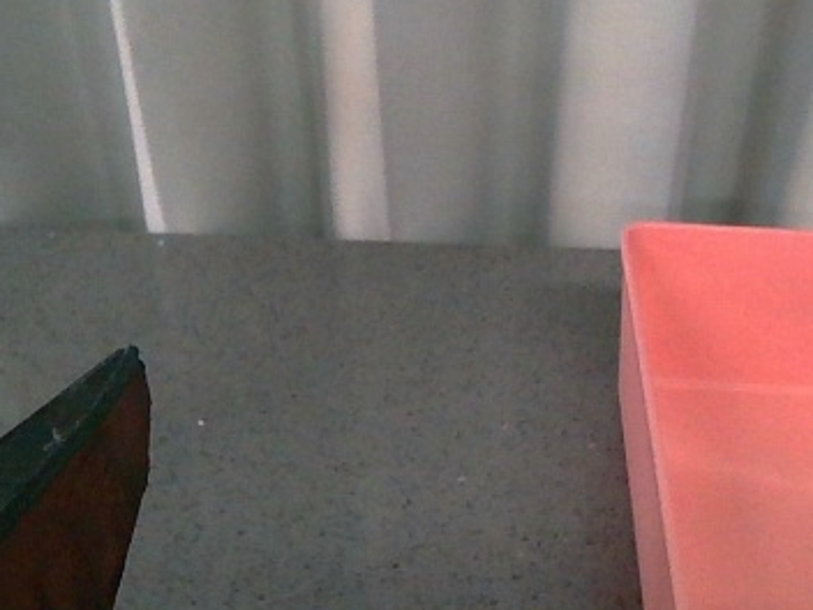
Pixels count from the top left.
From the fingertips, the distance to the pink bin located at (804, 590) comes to 0.396 m.
